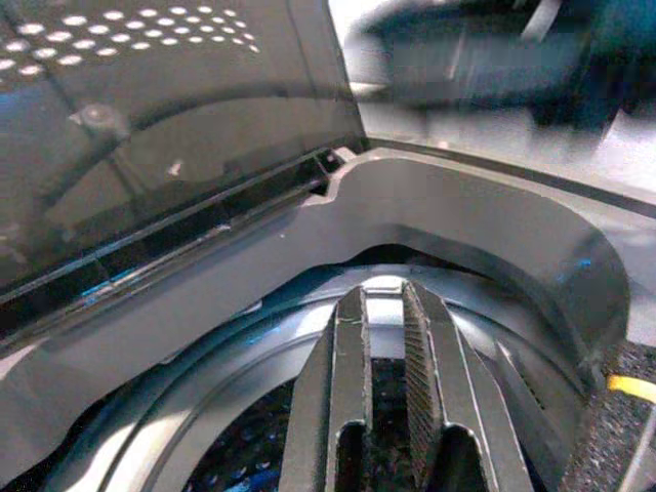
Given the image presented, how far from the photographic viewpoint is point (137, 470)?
0.374 m

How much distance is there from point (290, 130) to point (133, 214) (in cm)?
15.2

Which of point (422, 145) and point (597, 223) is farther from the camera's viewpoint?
point (422, 145)

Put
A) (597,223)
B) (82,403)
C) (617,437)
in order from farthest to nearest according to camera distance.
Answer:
1. (82,403)
2. (597,223)
3. (617,437)

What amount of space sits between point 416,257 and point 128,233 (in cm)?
27.0

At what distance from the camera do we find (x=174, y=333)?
1.148 ft

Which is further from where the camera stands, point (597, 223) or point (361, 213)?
point (361, 213)

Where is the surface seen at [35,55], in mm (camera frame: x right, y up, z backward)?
(-189, 121, -266)

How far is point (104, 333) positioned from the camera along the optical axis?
310 millimetres

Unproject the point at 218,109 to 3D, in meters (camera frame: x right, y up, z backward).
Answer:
(-0.092, 0.111, -0.341)

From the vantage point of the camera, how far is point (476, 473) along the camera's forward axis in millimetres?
64

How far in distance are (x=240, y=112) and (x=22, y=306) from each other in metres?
0.217

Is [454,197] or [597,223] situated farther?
[454,197]

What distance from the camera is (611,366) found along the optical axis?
163 millimetres

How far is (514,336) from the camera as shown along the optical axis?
378 millimetres

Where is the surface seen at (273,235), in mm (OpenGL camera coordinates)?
(-51, 9, -369)

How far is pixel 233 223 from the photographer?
0.357m

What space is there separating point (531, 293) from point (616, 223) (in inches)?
3.76

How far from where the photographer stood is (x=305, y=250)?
39.2cm

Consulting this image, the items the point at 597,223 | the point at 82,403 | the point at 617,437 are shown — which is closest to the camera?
the point at 617,437

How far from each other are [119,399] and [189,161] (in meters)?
0.232

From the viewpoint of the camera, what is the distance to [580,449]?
144 millimetres

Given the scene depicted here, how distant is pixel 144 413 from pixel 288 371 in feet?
0.473
